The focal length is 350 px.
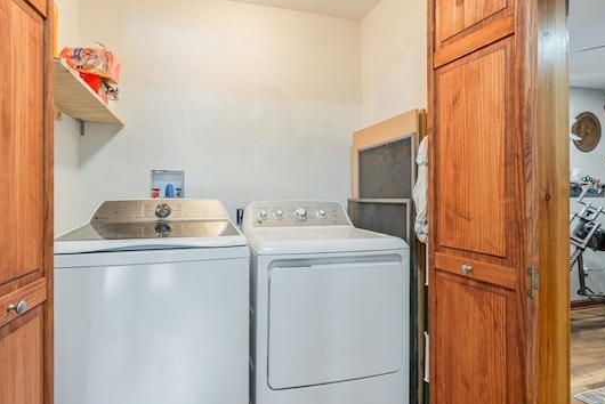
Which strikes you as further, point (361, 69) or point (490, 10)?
point (361, 69)

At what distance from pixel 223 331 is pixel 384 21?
212 cm

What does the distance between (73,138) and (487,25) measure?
6.88 ft

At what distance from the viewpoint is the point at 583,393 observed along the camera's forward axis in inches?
88.2

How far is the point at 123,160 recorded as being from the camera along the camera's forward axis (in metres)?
2.15

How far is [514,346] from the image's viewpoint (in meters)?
1.06

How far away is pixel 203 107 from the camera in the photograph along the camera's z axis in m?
2.30

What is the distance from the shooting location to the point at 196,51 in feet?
7.48

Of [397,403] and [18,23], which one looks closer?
[18,23]

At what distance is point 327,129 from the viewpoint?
8.41 feet

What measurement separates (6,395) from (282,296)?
917 mm

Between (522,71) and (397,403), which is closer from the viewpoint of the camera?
(522,71)

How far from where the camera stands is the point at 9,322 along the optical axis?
2.66 ft

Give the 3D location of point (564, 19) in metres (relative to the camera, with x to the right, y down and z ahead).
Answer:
(0.93, -0.65, 1.29)

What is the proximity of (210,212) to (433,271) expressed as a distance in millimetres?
1211

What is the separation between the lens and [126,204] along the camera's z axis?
1.88m

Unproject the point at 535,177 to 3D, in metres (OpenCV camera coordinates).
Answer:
(0.65, -0.07, 1.00)

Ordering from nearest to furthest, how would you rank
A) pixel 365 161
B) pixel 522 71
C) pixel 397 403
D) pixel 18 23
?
pixel 18 23, pixel 522 71, pixel 397 403, pixel 365 161

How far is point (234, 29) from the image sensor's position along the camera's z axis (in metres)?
2.36

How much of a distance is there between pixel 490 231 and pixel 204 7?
218cm

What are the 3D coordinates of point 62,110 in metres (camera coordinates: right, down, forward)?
(-1.24, -0.47, 1.78)

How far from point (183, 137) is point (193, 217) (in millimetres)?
610

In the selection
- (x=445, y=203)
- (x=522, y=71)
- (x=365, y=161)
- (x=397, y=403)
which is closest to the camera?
(x=522, y=71)
